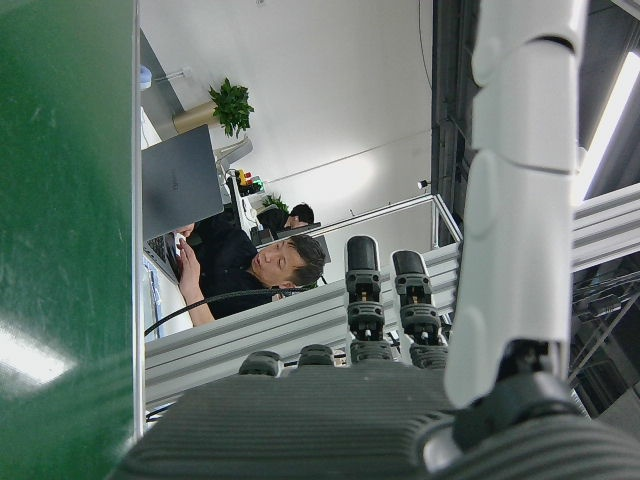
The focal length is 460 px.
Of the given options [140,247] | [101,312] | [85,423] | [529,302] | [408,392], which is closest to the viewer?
[529,302]

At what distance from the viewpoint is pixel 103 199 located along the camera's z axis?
1.140ft

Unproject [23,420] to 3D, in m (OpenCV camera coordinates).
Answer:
(-0.125, 0.074, 0.193)

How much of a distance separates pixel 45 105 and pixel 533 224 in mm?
323

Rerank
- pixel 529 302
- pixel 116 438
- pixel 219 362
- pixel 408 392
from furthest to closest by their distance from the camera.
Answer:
pixel 219 362 > pixel 116 438 > pixel 408 392 > pixel 529 302

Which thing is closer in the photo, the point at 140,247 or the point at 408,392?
the point at 408,392

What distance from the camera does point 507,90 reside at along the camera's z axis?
0.07m

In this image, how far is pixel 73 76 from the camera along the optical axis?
36.0 centimetres

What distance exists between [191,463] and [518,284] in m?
0.05

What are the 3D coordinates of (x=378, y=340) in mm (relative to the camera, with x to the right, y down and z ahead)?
(25, 43, 206)

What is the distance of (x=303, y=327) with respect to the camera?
462mm

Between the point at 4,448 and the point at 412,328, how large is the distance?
0.17 meters

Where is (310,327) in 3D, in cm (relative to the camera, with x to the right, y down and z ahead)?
(-1.1, 8.4, 46.1)

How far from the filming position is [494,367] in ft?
0.21

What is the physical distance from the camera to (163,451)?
72 mm

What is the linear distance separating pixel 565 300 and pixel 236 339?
16.88 inches

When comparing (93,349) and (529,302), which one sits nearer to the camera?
(529,302)

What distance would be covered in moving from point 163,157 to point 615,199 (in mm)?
1085

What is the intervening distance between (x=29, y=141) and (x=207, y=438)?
257 millimetres

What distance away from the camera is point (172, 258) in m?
1.30

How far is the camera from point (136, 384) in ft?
1.03

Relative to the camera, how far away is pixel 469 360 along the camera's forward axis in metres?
0.07

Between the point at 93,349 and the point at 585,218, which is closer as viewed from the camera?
the point at 93,349
